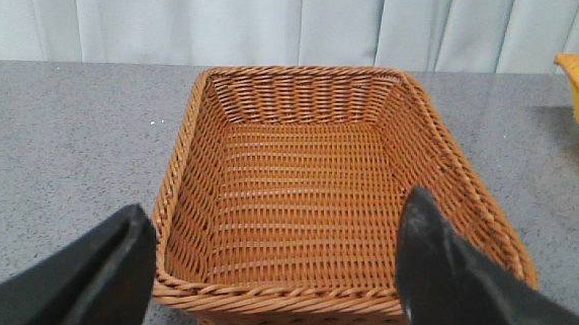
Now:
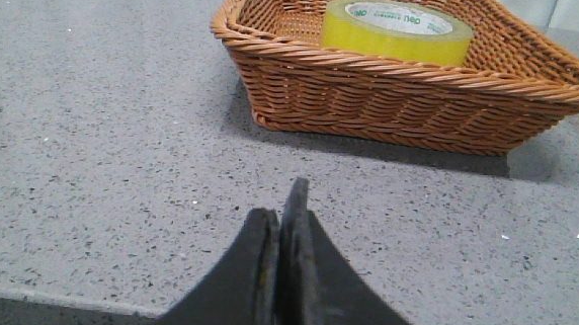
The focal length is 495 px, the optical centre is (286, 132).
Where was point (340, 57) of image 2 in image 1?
[267, 302]
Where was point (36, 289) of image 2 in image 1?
out of view
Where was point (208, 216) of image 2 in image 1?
out of view
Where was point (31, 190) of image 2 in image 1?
out of view
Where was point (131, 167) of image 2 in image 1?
out of view
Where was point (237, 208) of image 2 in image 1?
out of view
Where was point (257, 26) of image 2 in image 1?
[197, 192]
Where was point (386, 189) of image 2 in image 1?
out of view
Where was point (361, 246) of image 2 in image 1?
out of view
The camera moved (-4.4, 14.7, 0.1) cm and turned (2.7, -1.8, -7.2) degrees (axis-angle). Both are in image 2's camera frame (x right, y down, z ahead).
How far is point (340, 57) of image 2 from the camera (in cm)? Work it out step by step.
In image 1: (267, 302)
Lens distortion: small
With the camera's turn undone = (267, 302) rotated by (-2.7, 1.8, 7.2) degrees = (259, 325)
Shift in y = 325 - 57 = 268 px
Pixels from centre = 325 - 132 = 193 px
Depth = (focal length * move down - pixels from centre * move ahead) / shift = (495 * 14.7 - 193 * 0.1) / 268 = (7276.5 - 19.3) / 268 = 7257.2 / 268 = 27.1 cm
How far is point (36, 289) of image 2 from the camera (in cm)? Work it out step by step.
In image 1: out of view, so can't triangulate
Estimated depth: about 18.7 cm
